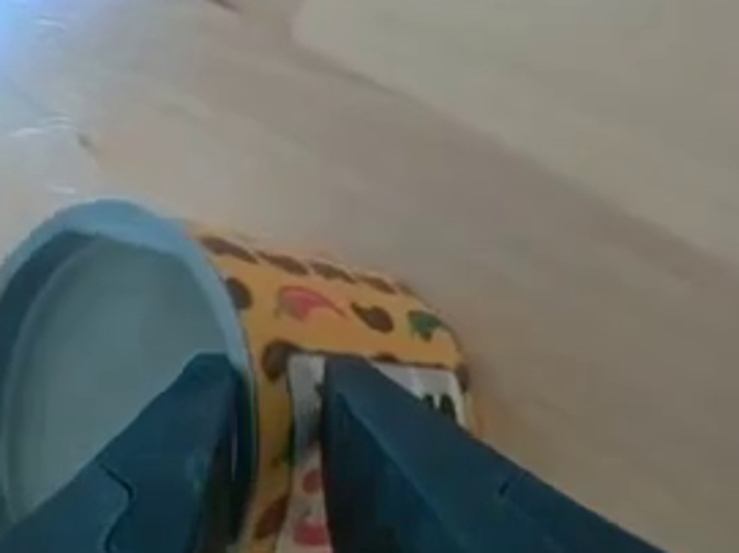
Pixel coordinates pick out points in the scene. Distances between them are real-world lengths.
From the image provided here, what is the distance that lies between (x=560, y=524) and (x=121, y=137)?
13.9cm

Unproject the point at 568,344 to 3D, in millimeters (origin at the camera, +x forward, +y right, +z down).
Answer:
(129, 26, 9)

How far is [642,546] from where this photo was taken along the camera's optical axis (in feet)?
0.222

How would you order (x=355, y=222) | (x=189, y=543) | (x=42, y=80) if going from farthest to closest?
(x=42, y=80), (x=355, y=222), (x=189, y=543)

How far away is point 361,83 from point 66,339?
65mm

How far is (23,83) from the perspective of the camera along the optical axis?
0.666 ft

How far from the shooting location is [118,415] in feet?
0.410

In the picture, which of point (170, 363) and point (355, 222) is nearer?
point (170, 363)

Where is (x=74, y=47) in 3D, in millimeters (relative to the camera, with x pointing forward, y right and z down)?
(194, -68, -53)

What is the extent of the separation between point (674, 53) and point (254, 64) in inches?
2.86

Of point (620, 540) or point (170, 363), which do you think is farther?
point (170, 363)

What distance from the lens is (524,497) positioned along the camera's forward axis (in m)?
0.073

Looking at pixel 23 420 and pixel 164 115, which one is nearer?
pixel 23 420

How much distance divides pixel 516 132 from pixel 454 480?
2.86 inches

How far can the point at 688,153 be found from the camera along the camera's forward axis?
0.405 feet

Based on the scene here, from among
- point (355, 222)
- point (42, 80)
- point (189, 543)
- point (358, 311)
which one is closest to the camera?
point (189, 543)

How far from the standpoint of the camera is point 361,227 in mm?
148

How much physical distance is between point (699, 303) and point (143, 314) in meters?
0.073

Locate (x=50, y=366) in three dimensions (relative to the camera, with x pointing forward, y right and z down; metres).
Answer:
(0.130, -0.049, 0.014)

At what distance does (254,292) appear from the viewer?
10.4 centimetres

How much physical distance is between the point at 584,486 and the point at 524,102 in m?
0.055

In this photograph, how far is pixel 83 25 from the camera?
0.192 meters

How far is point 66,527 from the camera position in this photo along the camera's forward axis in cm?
6.1
